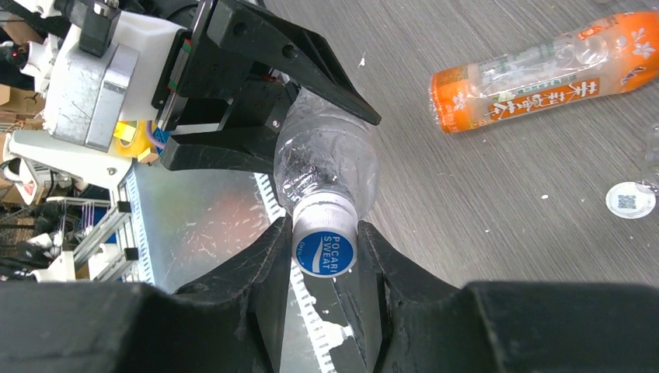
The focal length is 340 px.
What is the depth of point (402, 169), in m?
0.405
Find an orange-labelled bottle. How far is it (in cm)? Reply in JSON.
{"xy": [597, 61], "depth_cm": 25.9}
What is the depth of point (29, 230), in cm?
215.5
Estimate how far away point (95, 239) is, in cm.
79.7
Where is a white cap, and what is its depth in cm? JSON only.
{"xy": [326, 219], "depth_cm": 13.8}
